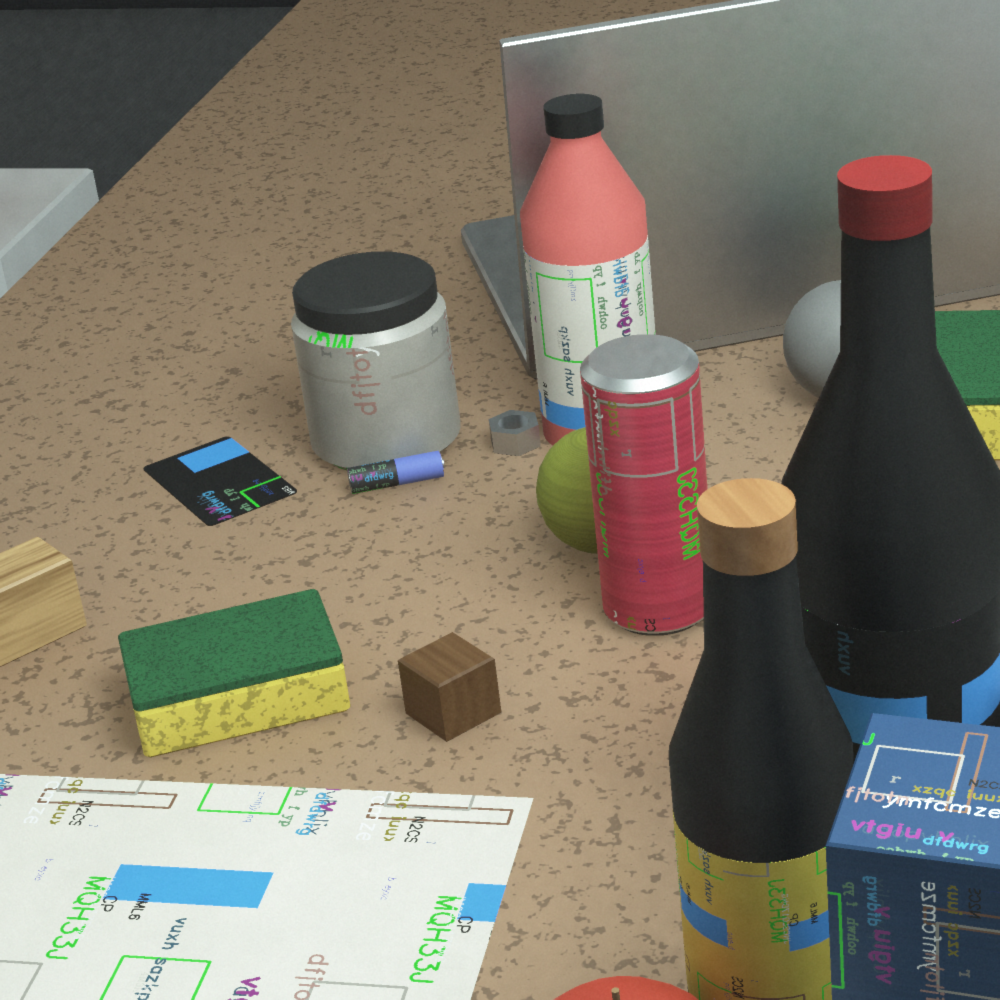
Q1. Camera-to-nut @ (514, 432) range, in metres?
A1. 1.21 m

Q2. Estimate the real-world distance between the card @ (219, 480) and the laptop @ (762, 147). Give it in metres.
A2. 0.35 m

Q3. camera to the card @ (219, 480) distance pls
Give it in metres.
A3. 1.22 m

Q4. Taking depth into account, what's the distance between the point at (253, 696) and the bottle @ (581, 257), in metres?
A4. 0.30 m

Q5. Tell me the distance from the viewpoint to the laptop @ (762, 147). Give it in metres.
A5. 1.23 m

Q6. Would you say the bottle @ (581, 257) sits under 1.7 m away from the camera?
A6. Yes

